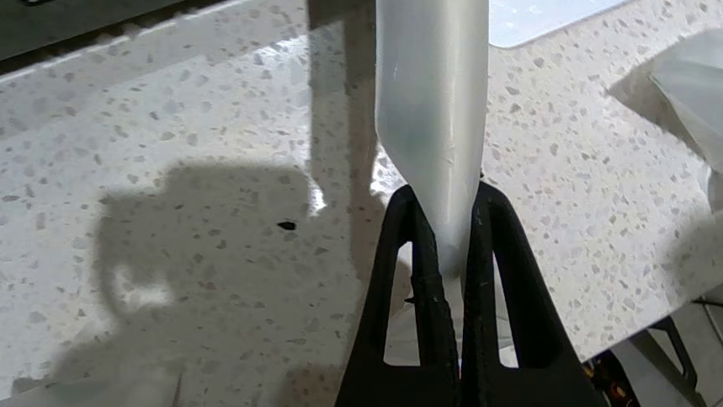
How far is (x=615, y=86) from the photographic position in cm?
22.2

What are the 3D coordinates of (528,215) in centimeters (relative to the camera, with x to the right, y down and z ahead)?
(6.8, 0.5, 21.6)

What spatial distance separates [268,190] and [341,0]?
0.076m

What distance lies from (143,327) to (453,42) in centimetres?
15.2

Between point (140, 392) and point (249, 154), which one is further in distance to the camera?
point (249, 154)

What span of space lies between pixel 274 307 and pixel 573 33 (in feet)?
0.529

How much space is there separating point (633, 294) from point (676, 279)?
0.85 inches

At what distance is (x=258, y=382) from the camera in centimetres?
20.2

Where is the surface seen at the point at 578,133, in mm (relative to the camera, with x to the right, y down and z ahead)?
(89, -28, 219)

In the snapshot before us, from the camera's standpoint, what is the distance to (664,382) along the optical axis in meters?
0.914

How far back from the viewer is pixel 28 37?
0.576 feet

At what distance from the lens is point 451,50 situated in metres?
0.106

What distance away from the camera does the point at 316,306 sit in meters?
0.206

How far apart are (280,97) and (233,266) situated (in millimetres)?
64

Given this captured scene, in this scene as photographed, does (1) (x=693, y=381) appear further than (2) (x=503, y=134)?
Yes

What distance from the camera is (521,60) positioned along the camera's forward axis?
21.7 cm

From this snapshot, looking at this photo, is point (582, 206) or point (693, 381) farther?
point (693, 381)

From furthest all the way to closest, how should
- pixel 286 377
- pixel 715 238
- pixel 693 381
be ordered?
pixel 693 381, pixel 715 238, pixel 286 377

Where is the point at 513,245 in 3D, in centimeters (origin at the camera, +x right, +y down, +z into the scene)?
(2.9, 0.8, 10.4)

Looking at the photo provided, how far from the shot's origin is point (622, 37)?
0.223 m

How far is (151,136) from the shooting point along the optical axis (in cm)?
20.0

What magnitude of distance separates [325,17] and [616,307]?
16.6 centimetres

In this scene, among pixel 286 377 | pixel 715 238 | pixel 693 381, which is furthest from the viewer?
pixel 693 381
